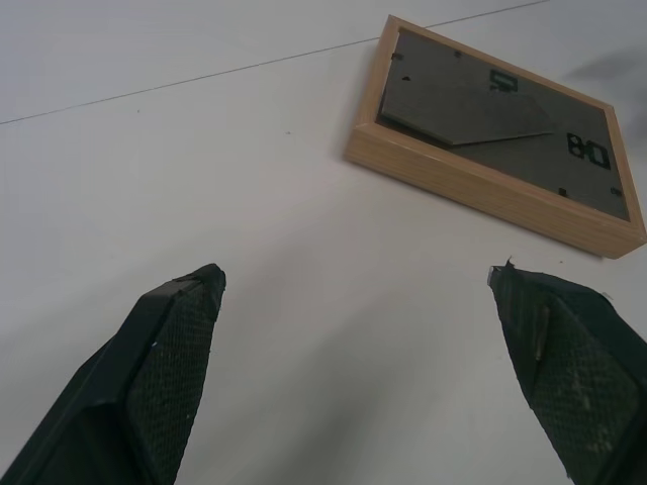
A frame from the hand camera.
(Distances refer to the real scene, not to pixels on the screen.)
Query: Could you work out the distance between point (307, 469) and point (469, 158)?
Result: 165mm
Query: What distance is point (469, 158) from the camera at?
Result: 210mm
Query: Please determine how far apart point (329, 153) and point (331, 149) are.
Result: 4mm
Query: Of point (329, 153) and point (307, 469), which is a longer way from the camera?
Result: point (329, 153)
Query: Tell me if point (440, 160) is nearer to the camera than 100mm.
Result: no
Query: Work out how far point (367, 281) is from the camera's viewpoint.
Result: 187mm
